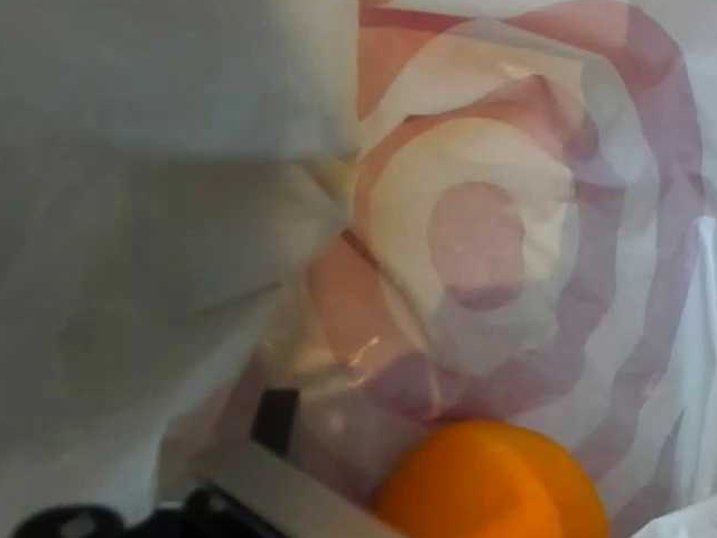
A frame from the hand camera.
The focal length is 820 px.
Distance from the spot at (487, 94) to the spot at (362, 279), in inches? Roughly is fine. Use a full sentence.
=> A string stretched from the spot at (362, 279) to the spot at (487, 94) would measure 3 inches.
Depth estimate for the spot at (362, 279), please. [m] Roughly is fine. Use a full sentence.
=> The spot at (362, 279) lies at roughly 0.25 meters from the camera.
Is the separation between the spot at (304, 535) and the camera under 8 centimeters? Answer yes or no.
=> no
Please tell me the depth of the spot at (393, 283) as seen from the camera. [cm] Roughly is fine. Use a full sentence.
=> The z-distance from the camera to the spot at (393, 283) is 25 centimeters.
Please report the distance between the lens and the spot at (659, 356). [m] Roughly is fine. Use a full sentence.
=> From the lens, the spot at (659, 356) is about 0.30 meters away.
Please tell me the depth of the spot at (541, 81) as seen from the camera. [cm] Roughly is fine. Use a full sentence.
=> Measured from the camera, the spot at (541, 81) is 27 centimeters away.
